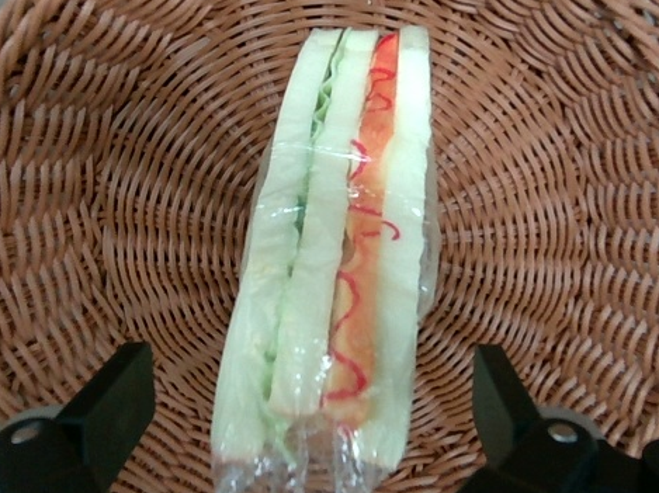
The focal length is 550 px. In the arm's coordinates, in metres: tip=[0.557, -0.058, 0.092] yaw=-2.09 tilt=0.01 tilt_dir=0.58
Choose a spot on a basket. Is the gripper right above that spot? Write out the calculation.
Basket: at (111, 128)
Spot straight below the gripper: (317, 353)
Error right in the picture ≈ -0.093 m
Error up in the picture ≈ 0.062 m
Picture right, in the arm's axes = (cos(yaw), sin(yaw)) = (cos(-2.09), sin(-2.09)) = (-0.496, -0.868)
Picture up, in the arm's axes = (-sin(yaw), cos(yaw)) = (0.868, -0.496)
Move = error right * picture right + error up * picture up = -0.093 * (-0.496, -0.868) + 0.062 * (0.868, -0.496) = (0.100, 0.050) m
Target = tip + move = (0.557, -0.058) + (0.100, 0.050) = (0.657, -0.008) m
Distance to move = sqrt(0.100^2 + 0.050^2) = 0.112 m
Lined up (within 0.02 m)? 0.112 >= 0.02, so no
